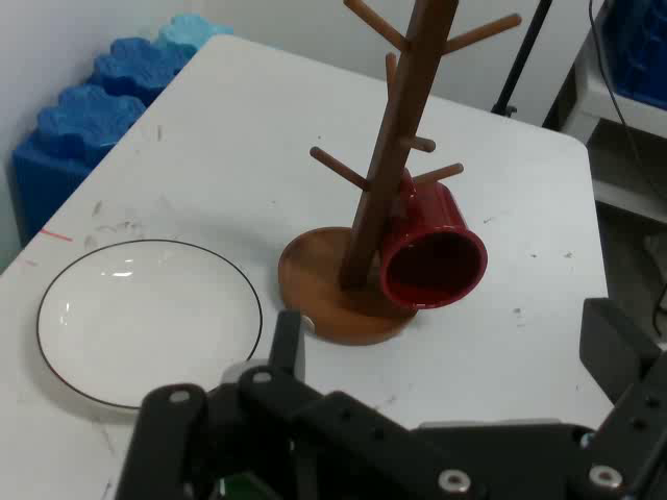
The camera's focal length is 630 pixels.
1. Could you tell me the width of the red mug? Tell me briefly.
Around 95 mm, I'd say.
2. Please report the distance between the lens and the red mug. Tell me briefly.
The red mug sits about 632 mm away.
